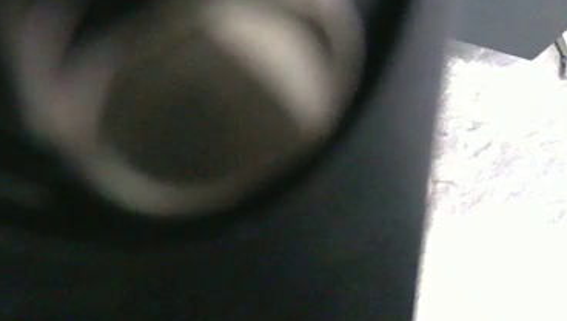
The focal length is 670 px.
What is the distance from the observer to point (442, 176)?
49.8cm

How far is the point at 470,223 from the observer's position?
0.51m

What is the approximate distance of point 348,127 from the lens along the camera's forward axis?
0.137ft

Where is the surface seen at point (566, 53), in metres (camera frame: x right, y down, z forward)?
(0.243, -0.091, 0.578)

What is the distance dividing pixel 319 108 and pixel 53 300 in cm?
2.0

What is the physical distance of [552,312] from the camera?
1.779ft

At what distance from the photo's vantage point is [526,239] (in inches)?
21.14

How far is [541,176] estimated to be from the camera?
555 millimetres

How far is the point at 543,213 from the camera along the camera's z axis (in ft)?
1.81

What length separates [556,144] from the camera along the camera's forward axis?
22.44 inches

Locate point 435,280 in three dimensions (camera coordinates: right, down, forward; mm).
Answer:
(112, 88, 483)

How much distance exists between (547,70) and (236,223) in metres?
0.59

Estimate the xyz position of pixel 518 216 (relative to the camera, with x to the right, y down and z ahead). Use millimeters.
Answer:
(192, 46, 536)

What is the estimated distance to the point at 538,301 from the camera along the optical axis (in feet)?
1.76

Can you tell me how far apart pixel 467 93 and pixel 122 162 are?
508 mm
